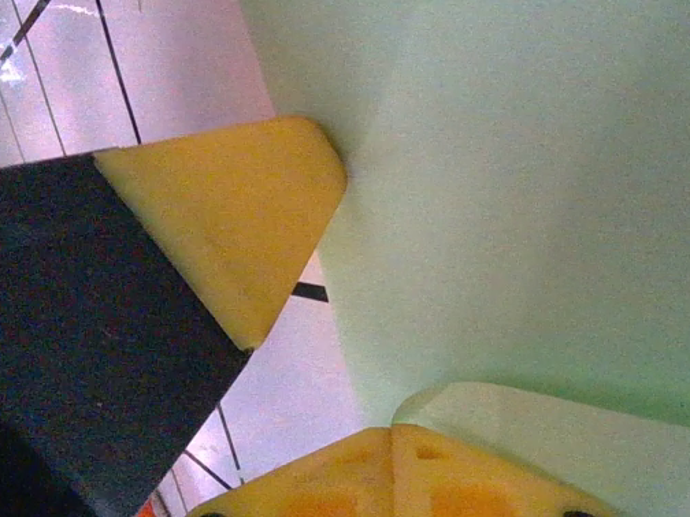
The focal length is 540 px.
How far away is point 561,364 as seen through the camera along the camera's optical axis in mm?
78

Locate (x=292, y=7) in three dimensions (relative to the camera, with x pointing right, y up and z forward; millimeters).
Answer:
(-10, 46, 99)

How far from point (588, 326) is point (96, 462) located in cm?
6.9

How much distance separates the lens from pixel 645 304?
2.56 inches

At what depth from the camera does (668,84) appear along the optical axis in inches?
2.18

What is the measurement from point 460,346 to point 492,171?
0.033 metres

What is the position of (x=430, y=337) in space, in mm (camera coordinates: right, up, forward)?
(16, -14, 99)

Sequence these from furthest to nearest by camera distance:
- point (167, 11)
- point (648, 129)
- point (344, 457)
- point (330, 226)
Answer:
point (167, 11) → point (330, 226) → point (344, 457) → point (648, 129)

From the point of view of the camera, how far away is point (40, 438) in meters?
0.070

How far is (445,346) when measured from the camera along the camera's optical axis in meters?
0.096

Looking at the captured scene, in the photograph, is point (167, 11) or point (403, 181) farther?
point (167, 11)

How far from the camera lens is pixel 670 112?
5.6 centimetres

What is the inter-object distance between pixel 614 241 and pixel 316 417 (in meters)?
0.100

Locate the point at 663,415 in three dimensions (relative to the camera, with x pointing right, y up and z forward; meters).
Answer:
(0.042, -0.021, 0.068)

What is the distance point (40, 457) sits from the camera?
0.071m

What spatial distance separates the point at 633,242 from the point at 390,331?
0.053 meters

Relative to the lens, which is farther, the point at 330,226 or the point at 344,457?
the point at 330,226

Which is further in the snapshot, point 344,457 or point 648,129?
point 344,457

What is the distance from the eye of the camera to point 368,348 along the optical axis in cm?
11.6

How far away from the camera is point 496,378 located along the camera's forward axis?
0.089m

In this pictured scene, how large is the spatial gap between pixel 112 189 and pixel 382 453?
53 millimetres

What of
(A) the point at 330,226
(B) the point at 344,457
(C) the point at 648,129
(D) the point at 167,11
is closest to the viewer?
(C) the point at 648,129

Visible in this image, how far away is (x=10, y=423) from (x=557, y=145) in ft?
0.252
